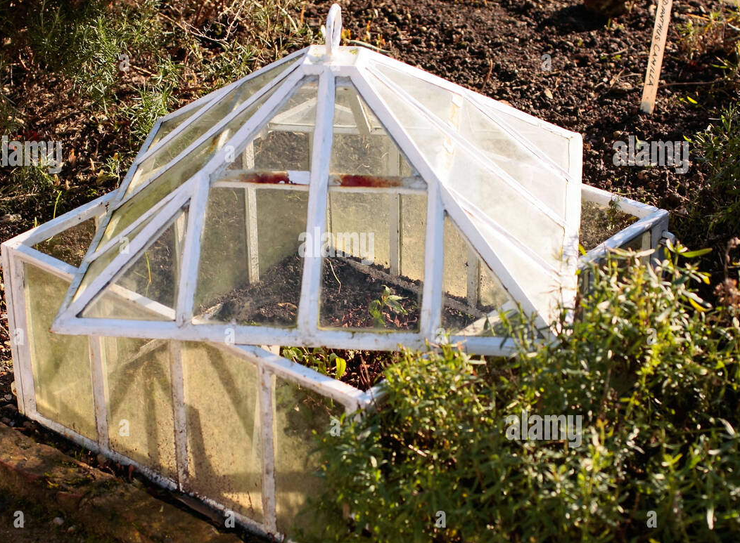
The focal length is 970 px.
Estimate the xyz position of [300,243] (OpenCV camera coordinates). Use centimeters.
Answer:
(-28, -11, 388)

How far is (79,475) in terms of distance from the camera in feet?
13.5

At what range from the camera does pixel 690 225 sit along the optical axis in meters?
5.24

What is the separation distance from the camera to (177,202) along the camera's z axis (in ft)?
12.0

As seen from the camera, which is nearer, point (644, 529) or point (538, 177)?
point (644, 529)

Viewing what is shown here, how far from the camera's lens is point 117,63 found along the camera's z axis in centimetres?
591

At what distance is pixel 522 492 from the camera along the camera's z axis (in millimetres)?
2909

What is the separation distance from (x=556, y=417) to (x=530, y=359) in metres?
0.20

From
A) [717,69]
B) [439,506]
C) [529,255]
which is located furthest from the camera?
[717,69]

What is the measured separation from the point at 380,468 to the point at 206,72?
13.4 ft

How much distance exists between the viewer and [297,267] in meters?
3.87

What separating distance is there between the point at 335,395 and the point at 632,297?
106cm

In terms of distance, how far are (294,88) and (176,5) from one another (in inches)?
128

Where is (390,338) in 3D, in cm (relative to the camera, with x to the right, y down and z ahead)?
(7, 24, 341)

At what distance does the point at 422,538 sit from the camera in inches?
119

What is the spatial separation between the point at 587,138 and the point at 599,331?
10.6ft

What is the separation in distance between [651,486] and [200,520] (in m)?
1.83

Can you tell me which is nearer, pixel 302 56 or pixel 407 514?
pixel 407 514

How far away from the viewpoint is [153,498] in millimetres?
3952

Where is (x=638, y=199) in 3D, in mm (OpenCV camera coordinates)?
(1527, -412, 5564)

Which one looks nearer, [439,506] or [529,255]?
[439,506]

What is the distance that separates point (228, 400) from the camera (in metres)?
3.74

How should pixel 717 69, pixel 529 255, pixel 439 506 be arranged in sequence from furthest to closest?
pixel 717 69 > pixel 529 255 > pixel 439 506
